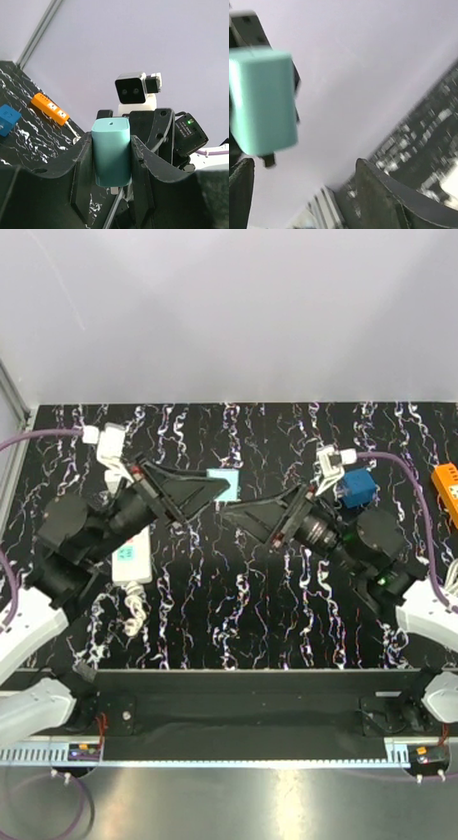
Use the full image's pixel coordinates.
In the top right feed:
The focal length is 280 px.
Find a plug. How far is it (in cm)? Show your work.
Pixel: (257, 100)
Opposite edges: (232, 105), (294, 93)
Size in pixels = √((294 − 232)² + (105 − 93)²) = 63 px
True size ≈ 2.8 cm
Distance from the camera = focal length × true size ÷ size in pixels = 280 × 2.8 ÷ 63 = 12.4 cm
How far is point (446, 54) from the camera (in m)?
0.740
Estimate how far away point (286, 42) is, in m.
0.680
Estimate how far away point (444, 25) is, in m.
0.726
